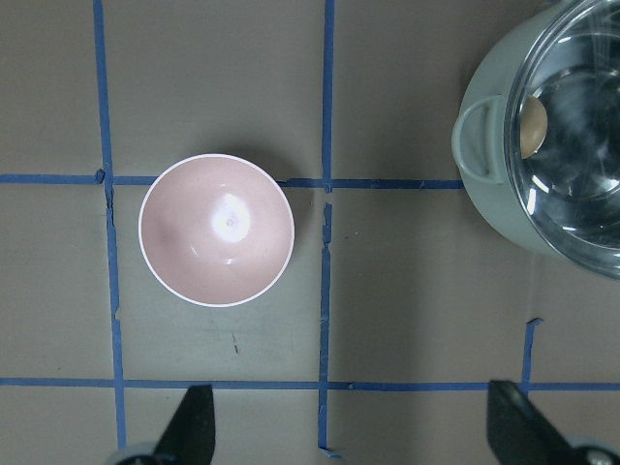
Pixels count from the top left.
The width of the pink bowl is 15 centimetres.
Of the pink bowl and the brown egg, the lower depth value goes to the brown egg.
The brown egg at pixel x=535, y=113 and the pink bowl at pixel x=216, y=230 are 34 centimetres apart.
